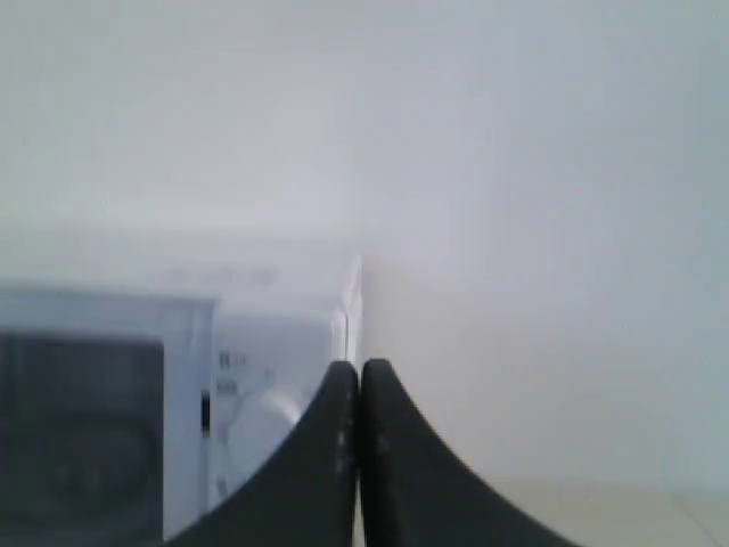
the microwave at (181,398) left/right of gripper - left
camera depth of the microwave at (181,398) - 35 centimeters
